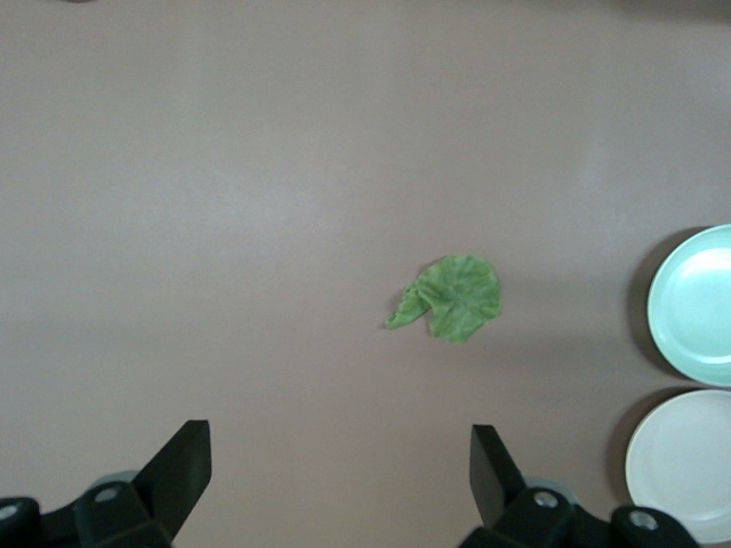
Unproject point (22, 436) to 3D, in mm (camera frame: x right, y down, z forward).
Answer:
(-484, 220, 612)

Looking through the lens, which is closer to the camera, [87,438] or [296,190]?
[296,190]

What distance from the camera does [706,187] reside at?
0.547 m

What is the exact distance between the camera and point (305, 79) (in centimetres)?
55.8

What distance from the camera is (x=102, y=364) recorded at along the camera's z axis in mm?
599

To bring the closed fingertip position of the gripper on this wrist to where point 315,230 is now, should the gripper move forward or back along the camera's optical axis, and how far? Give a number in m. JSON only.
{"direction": "forward", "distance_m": 0.408}

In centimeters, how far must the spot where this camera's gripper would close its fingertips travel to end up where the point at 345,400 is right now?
43.6

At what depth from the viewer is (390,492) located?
0.596 meters

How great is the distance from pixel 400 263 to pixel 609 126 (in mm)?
310

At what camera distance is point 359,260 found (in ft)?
1.881

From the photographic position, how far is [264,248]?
57.7cm

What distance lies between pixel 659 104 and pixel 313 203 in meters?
0.447

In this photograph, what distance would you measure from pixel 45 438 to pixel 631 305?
81.0 centimetres

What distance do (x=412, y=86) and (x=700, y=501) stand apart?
2.132 feet

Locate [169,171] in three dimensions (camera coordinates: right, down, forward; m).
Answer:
(-0.260, -0.140, 0.574)

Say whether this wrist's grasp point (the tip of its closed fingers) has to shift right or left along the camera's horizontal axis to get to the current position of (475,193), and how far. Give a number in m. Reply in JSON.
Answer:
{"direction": "right", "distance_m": 0.145}

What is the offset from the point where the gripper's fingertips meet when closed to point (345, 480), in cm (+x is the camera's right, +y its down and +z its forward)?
(-2.2, 21.0, 43.3)

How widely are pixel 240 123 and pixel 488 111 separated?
31.5 cm

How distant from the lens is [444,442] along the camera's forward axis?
0.587 m

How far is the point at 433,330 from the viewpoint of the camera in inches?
22.55

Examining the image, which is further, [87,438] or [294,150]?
[87,438]

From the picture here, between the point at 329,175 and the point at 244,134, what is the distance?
121mm

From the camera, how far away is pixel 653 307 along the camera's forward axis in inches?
21.31

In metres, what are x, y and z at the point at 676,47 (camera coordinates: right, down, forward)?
(0.375, -0.282, 0.535)
